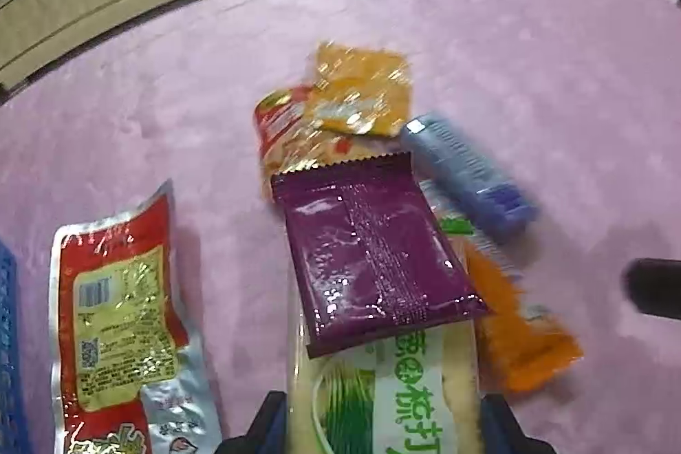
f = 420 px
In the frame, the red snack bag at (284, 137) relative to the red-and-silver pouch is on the right.
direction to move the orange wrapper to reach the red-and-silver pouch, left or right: left
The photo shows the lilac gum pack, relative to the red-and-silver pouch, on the right.
